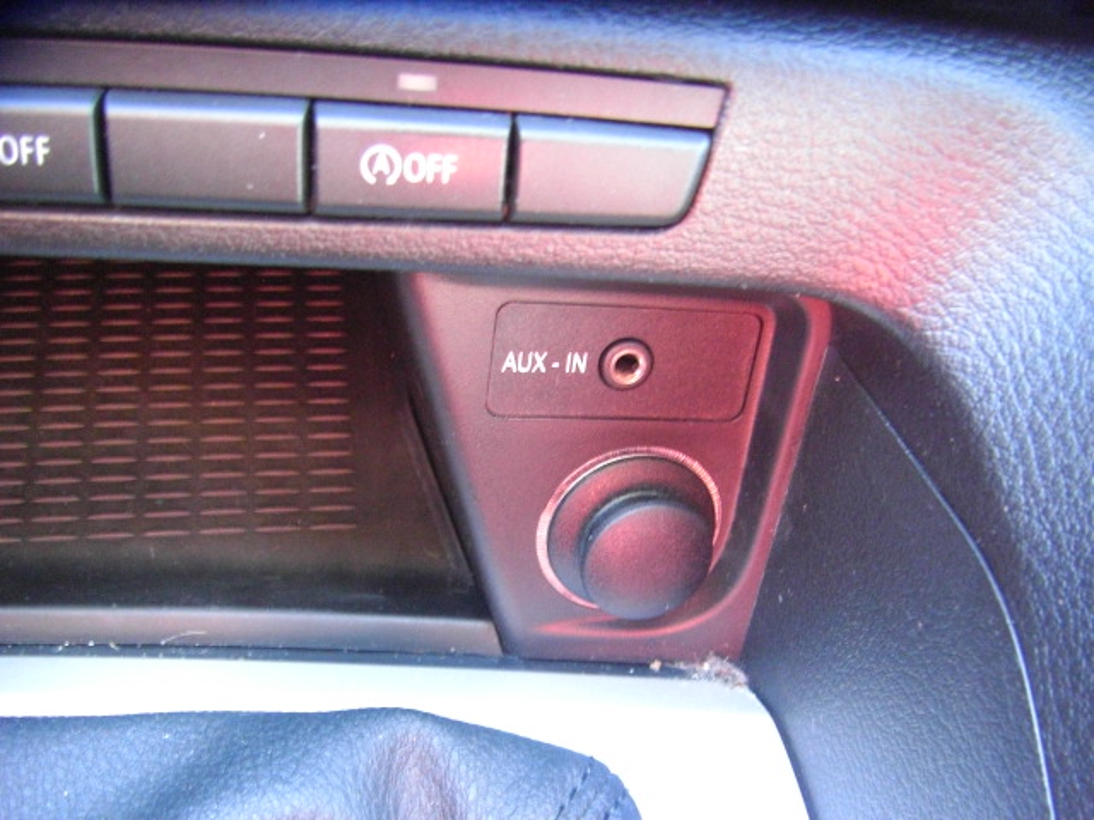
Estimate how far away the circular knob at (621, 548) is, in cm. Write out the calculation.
Edges: (546, 537), (714, 537)
Real size ≈ 2.5 cm
Size in pixels = 714 − 546 = 168 px
Focal length ≈ 1200 px
Depth = focal length × real size ÷ size in pixels = 1200 × 2.5 ÷ 168 = 17.9 cm
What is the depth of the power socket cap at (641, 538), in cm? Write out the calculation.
Edges: (545, 540), (714, 540)
Real size ≈ 2.5 cm
Size in pixels = 714 − 545 = 169 px
Depth = focal length × real size ÷ size in pixels = 1200 × 2.5 ÷ 169 = 17.8 cm
